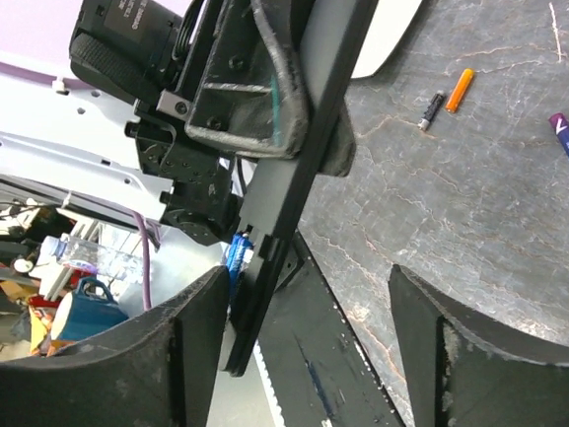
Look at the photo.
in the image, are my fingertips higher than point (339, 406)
Yes
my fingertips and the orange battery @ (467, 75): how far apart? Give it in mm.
312mm
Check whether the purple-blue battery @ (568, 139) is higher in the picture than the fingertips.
Yes
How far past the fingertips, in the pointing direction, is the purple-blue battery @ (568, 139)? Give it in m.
0.144m
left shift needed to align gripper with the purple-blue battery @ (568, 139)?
No
